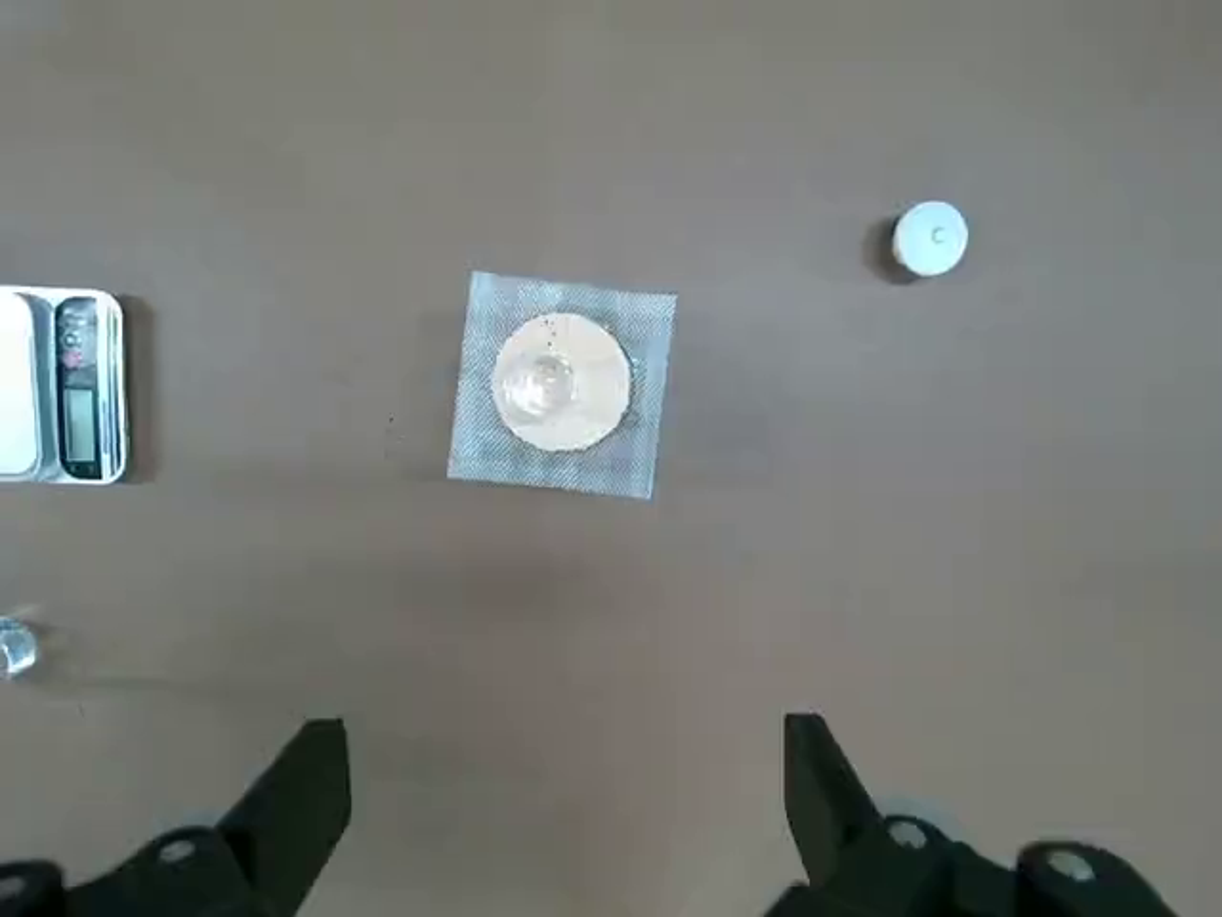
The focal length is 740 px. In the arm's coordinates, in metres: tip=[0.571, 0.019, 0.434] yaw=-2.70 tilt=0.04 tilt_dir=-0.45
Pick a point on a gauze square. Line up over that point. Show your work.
Gauze square: pixel (617, 467)
Where the gripper would land: (618, 484)
Offset right in the picture ~ 0.002 m
Offset up in the picture ~ 0.026 m
Picture right, in the arm's axes = (cos(yaw), sin(yaw)) = (cos(-2.70), sin(-2.70)) = (-0.904, -0.427)
Picture up, in the arm's axes = (-sin(yaw), cos(yaw)) = (0.427, -0.904)
Move = offset right * picture right + offset up * picture up = 0.002 * (-0.904, -0.427) + 0.026 * (0.427, -0.904) = (0.009, -0.024) m
Goal = tip + move = (0.571, 0.019) + (0.009, -0.024) = (0.580, -0.005) m
Distance to move = sqrt(0.009**2 + (-0.024)**2) = 0.026 m
Lined up before the move (within 0.02 m)? 0.026 >= 0.02, so no
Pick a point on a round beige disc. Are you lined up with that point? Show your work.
Round beige disc: pixel (562, 377)
Where the gripper would land: (618, 484)
Offset right in the picture ~ -0.030 m
Offset up in the picture ~ 0.081 m
Picture right, in the arm's axes = (cos(yaw), sin(yaw)) = (cos(-2.70), sin(-2.70)) = (-0.904, -0.427)
Picture up, in the arm's axes = (-sin(yaw), cos(yaw)) = (0.427, -0.904)
Move = offset right * picture right + offset up * picture up = -0.030 * (-0.904, -0.427) + 0.081 * (0.427, -0.904) = (0.062, -0.060) m
Goal = tip + move = (0.571, 0.019) + (0.062, -0.060) = (0.633, -0.041) m
Distance to move = sqrt(0.062**2 + (-0.060)**2) = 0.086 m
Lined up (within 0.02 m)? 0.086 >= 0.02, so no
